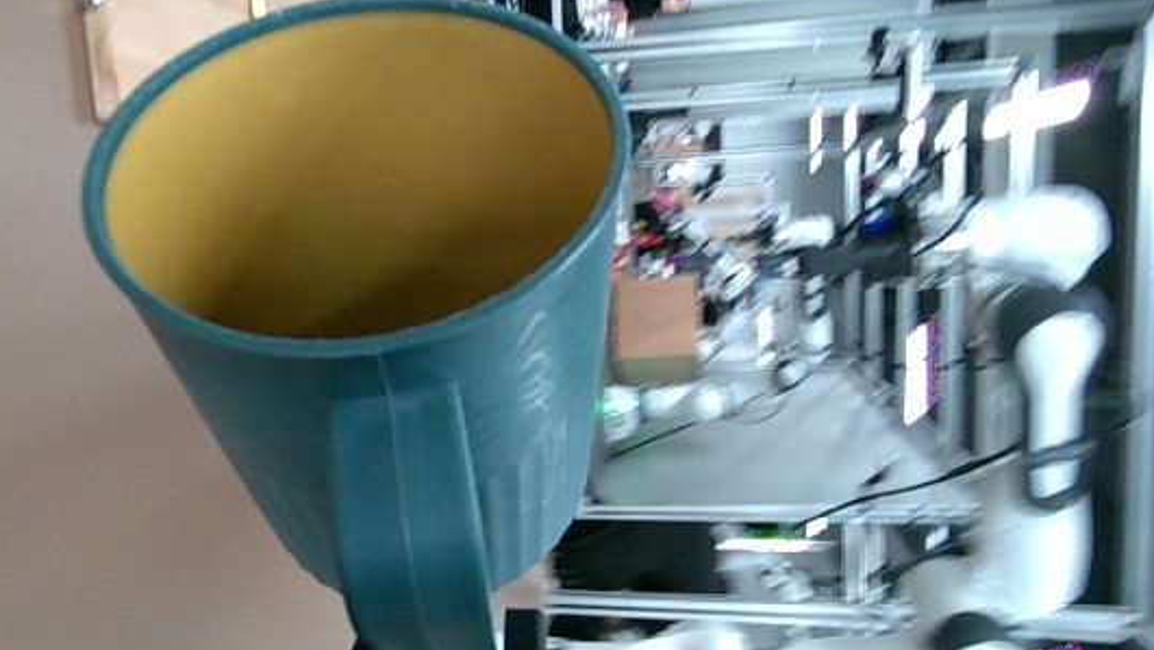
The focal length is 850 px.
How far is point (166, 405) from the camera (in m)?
0.549
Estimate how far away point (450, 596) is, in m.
0.109
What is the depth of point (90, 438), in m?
0.479
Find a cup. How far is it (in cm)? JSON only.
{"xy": [374, 285], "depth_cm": 18.4}
